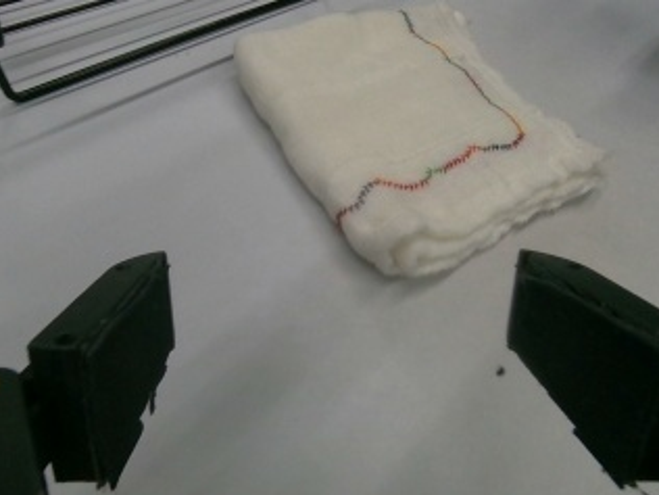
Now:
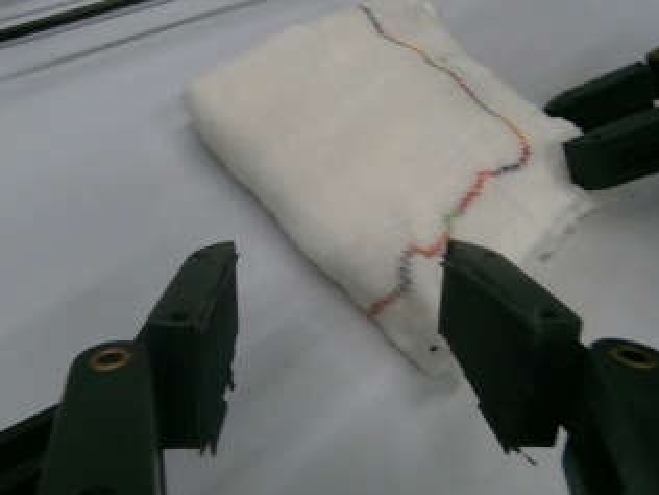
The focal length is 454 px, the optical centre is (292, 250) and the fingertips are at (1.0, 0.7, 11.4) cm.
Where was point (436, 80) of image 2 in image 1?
[450, 73]
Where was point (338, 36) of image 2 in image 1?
[374, 29]
